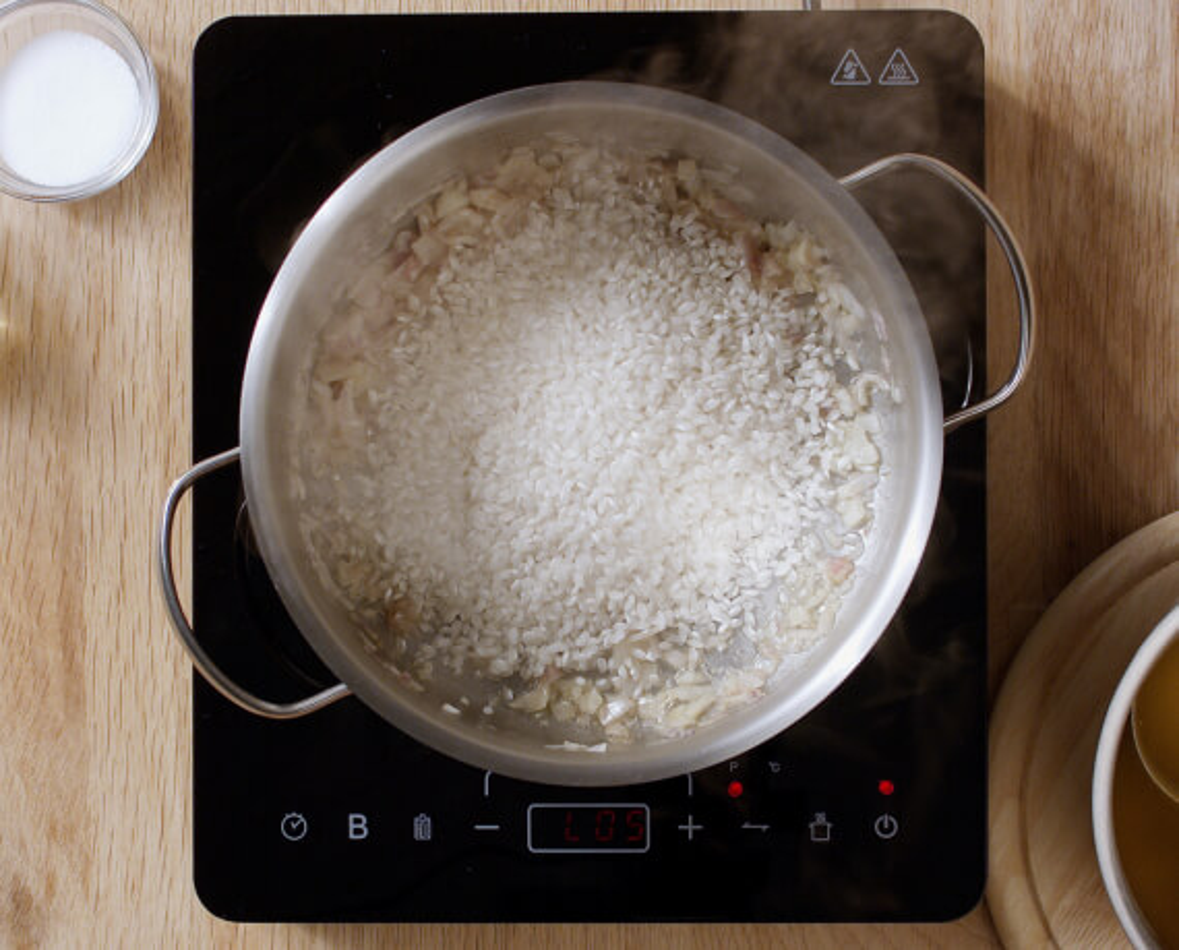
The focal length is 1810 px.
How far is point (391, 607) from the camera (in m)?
0.67
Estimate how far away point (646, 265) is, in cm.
67.6
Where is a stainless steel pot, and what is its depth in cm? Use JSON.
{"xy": [778, 201], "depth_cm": 66.6}
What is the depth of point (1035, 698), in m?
0.69
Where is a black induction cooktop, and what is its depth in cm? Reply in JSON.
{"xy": [497, 833], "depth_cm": 68.3}
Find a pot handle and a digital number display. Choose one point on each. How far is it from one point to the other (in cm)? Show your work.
Pot handle: pixel (1008, 253), depth ≈ 64.9 cm
Digital number display: pixel (588, 828), depth ≈ 68.4 cm
Gap across the image ≈ 26.1 cm
Depth gap = 68.4 − 64.9 = 3.5 cm
Straight-line distance = √(gap across the image² + depth gap²) = √(26.1² + 3.5²) = 26.3 cm
